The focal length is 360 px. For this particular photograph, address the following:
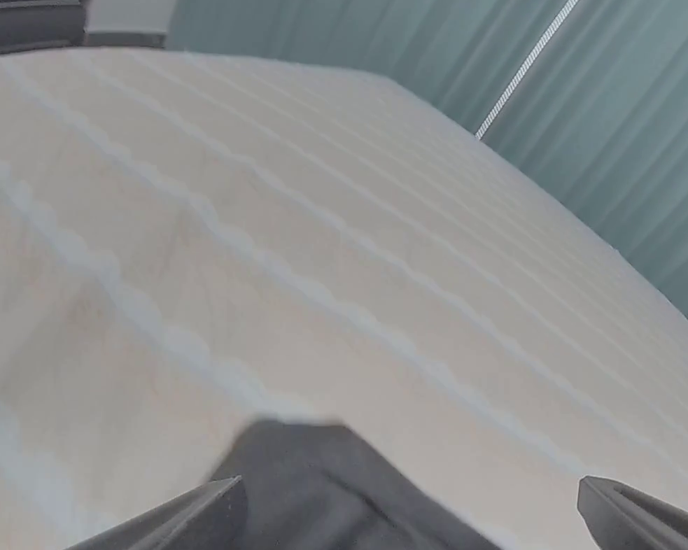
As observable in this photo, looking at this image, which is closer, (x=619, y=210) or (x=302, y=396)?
(x=302, y=396)

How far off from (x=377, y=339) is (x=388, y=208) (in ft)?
0.552

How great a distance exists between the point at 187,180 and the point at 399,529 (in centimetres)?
24.1

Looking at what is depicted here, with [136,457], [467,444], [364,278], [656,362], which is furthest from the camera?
[656,362]

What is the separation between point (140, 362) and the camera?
0.457 ft

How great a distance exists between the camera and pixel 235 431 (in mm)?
134

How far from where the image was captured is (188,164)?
0.854 ft

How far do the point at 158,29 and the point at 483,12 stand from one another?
5.158 ft

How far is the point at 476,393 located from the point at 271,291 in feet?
0.446

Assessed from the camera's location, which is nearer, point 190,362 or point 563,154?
point 190,362

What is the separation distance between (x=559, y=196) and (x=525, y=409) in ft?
4.360

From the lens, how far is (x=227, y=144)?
307mm

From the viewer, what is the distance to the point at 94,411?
0.117m

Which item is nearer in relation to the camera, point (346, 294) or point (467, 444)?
point (467, 444)

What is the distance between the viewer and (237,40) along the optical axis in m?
1.596

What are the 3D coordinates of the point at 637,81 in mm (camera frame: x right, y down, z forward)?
(998, -728, 950)

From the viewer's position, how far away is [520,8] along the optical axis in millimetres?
1047

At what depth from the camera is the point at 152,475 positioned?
10.9cm

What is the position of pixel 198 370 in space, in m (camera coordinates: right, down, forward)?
(-0.062, 0.039, 0.148)

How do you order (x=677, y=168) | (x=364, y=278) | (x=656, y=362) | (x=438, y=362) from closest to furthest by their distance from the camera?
(x=438, y=362) → (x=364, y=278) → (x=656, y=362) → (x=677, y=168)

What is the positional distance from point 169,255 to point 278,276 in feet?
0.201

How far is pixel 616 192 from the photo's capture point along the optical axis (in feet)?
3.731

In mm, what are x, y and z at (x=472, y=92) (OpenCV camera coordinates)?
(460, -707, 1255)
